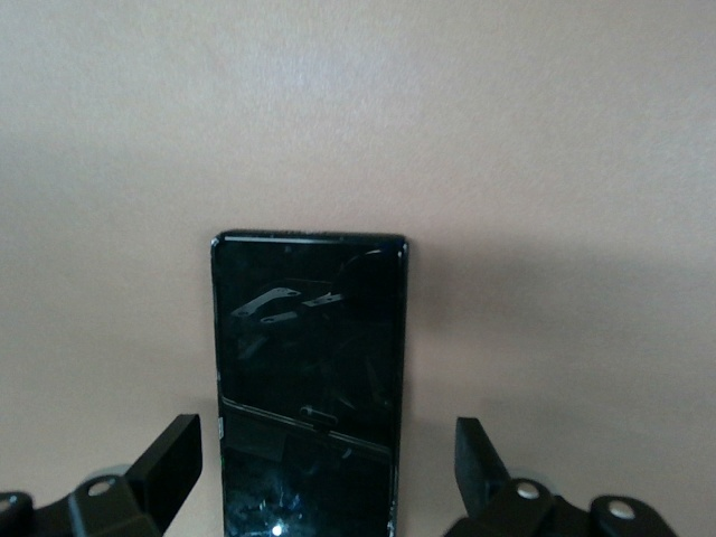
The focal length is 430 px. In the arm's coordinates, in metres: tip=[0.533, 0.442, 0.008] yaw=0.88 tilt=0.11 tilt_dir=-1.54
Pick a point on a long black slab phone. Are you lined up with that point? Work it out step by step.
Long black slab phone: at (308, 379)
Spot straight below the gripper: (333, 423)
Error right in the image ~ -0.009 m
Error up in the image ~ 0.019 m
Image right, in the arm's axes = (cos(yaw), sin(yaw)) = (cos(0.88), sin(0.88)) = (0.637, 0.771)
Image up, in the arm's axes = (-sin(yaw), cos(yaw)) = (-0.771, 0.637)
Move = error right * image right + error up * image up = -0.009 * (0.637, 0.771) + 0.019 * (-0.771, 0.637) = (-0.020, 0.005) m
New position = tip + move = (0.533, 0.442) + (-0.020, 0.005) = (0.513, 0.447) m
Length of the move = sqrt((-0.020)**2 + 0.005**2) = 0.021 m
Lined up (within 0.02 m)? 0.021 >= 0.02, so no
